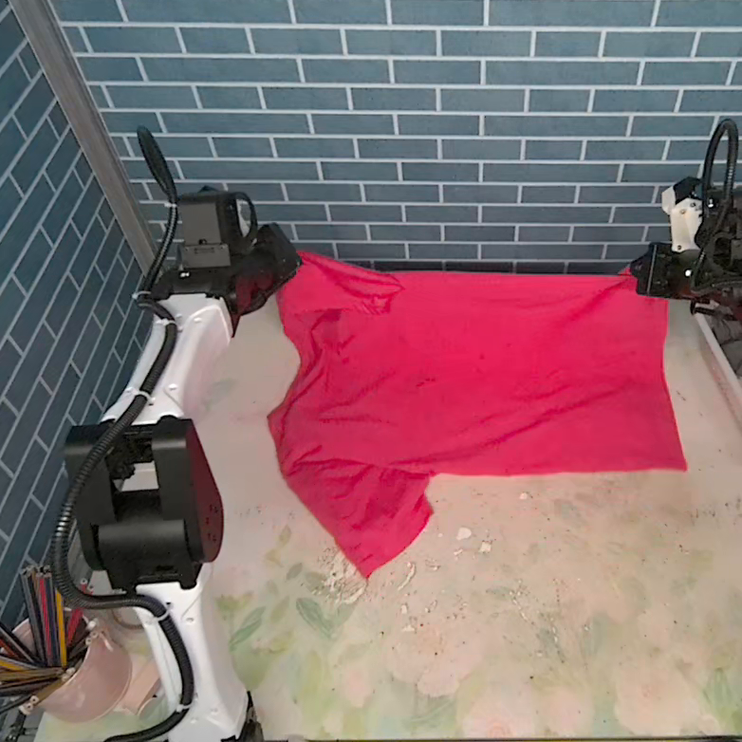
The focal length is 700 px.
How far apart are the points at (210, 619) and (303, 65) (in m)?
0.71
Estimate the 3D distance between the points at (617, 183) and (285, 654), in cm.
81.8
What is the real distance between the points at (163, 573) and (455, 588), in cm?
41.7
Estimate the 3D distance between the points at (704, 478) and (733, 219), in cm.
42.4
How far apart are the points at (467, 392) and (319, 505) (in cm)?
29.4
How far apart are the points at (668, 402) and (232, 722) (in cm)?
73.3
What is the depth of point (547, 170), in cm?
107.3
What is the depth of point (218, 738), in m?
0.64
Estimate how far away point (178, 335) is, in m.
0.63
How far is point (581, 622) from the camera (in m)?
0.87
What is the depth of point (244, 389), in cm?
109.6
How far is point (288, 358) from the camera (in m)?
1.14
